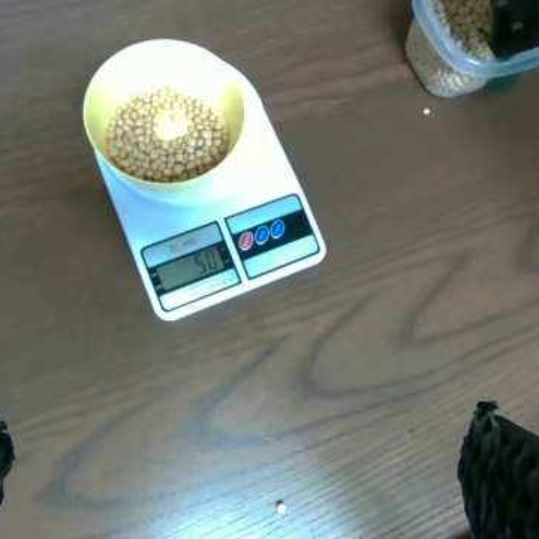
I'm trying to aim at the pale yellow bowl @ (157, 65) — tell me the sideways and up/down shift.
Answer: Left by 65 millimetres and up by 49 millimetres
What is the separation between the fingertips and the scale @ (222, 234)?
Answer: 311 millimetres
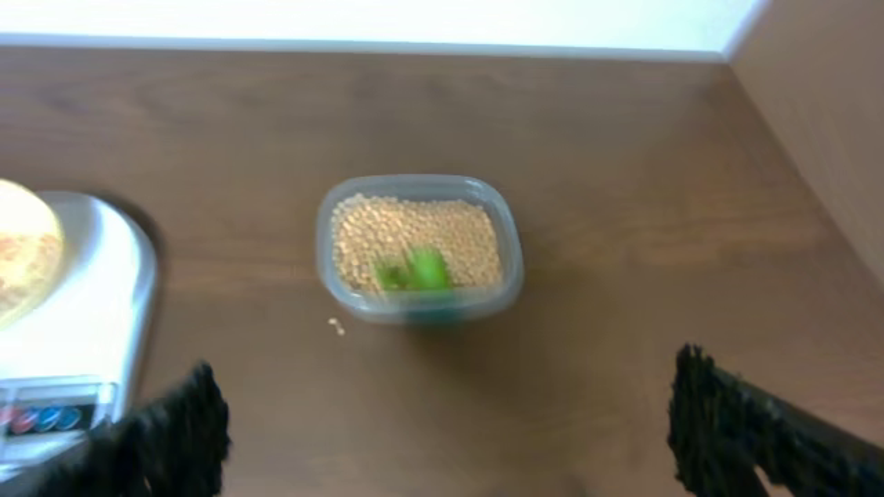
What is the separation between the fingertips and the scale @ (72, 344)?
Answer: 366 millimetres
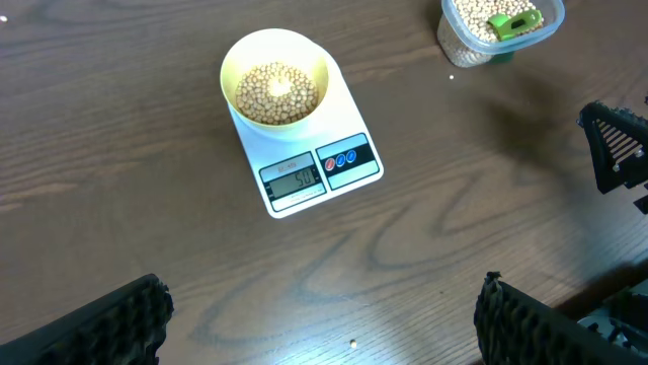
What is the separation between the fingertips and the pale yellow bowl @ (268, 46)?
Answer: 351 millimetres
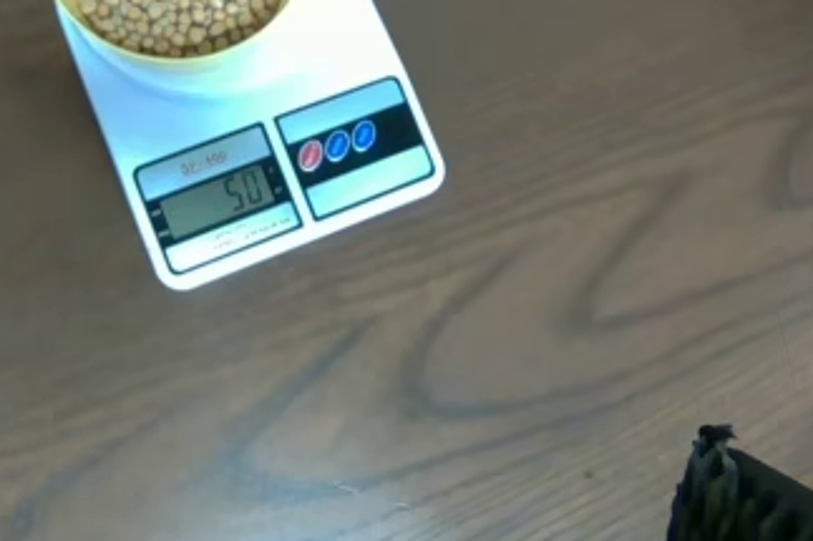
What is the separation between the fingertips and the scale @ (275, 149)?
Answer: 311 millimetres
